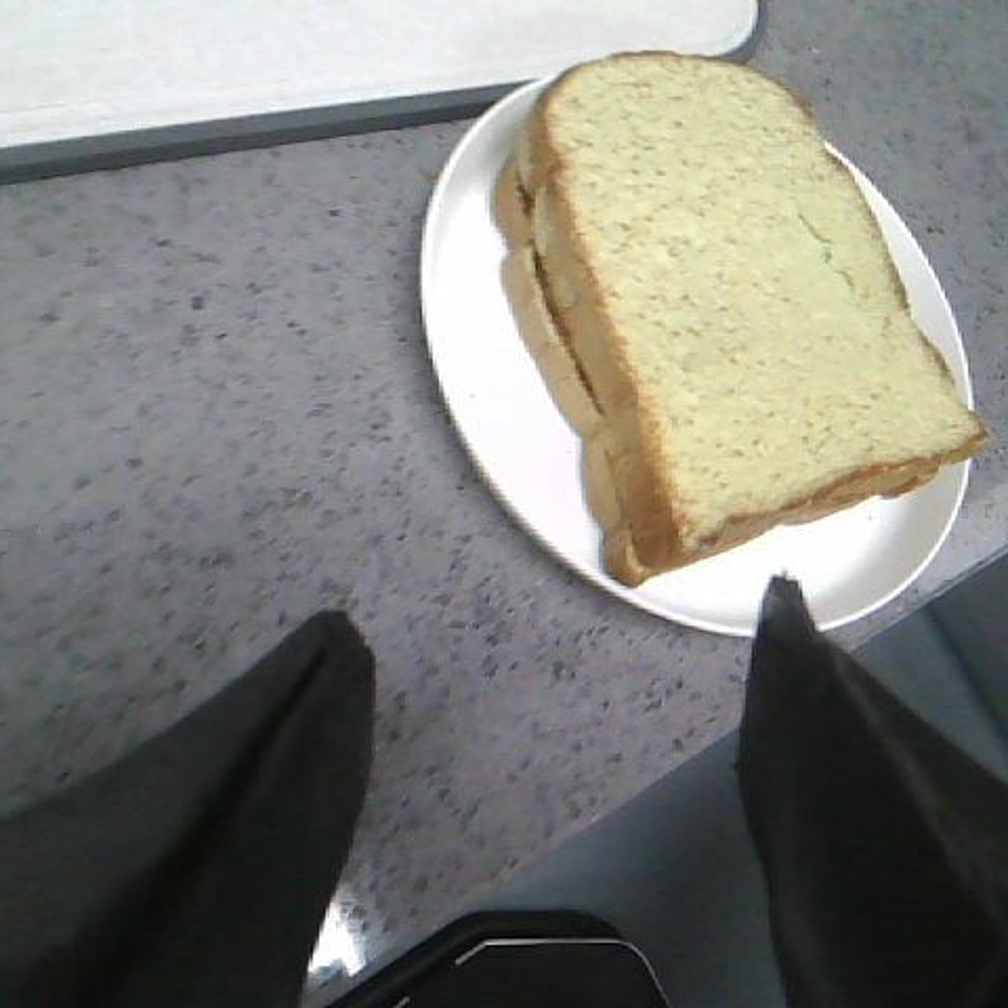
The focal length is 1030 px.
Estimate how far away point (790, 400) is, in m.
0.283
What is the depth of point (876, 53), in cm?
42.1
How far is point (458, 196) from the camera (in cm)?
28.9
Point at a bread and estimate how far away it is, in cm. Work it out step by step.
Location: (704, 288)
Opposite edges: (635, 54), (802, 519)
Size in the image = √((802 - 635)² + (519 - 54)²) = 494 px
Actual size ≈ 14.4 cm
Distance from the camera = focal length × actual size / size in the image = 1030 × 14.4 / 494 = 30.0 cm
